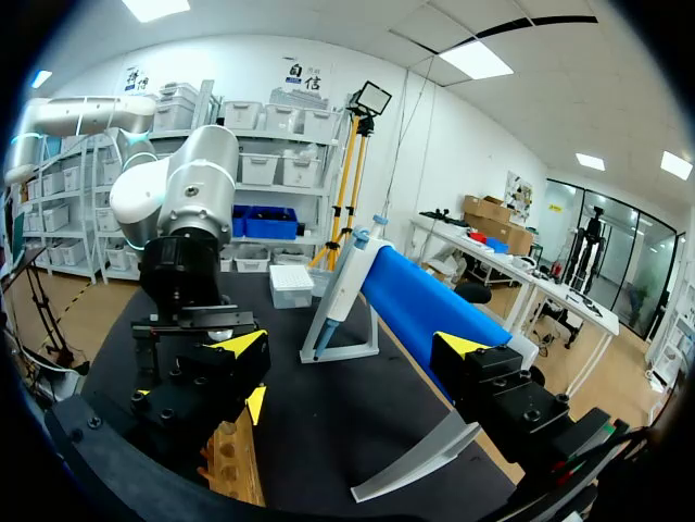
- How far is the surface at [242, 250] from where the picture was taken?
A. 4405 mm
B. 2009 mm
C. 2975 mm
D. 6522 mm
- B.
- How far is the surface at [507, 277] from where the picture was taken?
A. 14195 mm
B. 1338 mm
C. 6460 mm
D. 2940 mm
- D.
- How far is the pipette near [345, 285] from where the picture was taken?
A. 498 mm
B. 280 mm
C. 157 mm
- B.
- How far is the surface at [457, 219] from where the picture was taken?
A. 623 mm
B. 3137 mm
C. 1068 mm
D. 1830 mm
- B.
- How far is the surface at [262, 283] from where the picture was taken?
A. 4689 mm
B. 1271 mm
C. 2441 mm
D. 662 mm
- D.
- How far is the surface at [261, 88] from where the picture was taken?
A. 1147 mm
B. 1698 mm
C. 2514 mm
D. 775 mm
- B.
